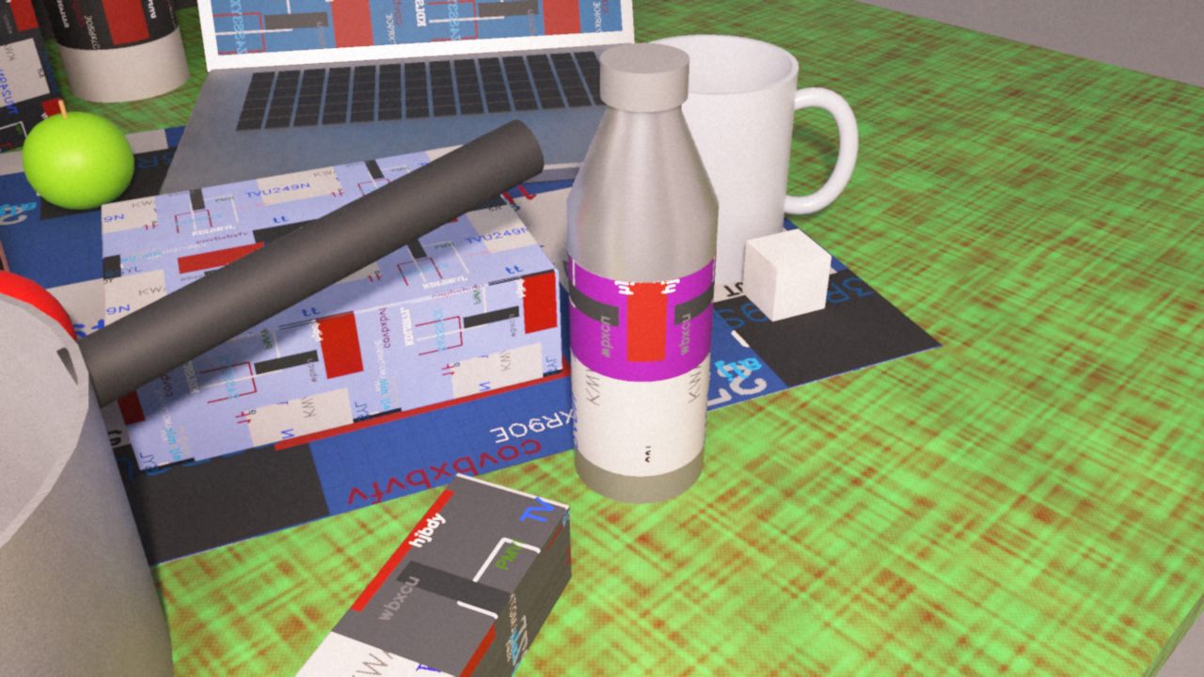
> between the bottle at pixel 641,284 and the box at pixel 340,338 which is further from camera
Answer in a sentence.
Of the bottle at pixel 641,284 and the box at pixel 340,338, the one farther from the camera is the box.
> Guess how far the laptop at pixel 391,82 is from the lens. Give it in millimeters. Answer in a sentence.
The camera sees the laptop at pixel 391,82 at a depth of 787 mm.
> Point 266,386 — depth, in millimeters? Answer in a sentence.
From where the picture was taken, point 266,386 is about 445 mm away.
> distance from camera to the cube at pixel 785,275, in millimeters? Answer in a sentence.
The cube at pixel 785,275 lies at roughly 526 mm from the camera.
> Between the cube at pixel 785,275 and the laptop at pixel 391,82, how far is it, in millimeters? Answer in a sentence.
From the laptop at pixel 391,82 to the cube at pixel 785,275 it is 394 mm.
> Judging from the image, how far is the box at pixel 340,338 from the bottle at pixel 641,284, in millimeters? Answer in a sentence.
Measured in 3D, the distance from the box at pixel 340,338 to the bottle at pixel 641,284 is 147 mm.
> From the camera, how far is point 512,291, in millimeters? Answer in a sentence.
The image puts point 512,291 at a depth of 467 mm.
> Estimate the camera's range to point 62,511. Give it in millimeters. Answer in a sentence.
The scene depth at point 62,511 is 274 mm.
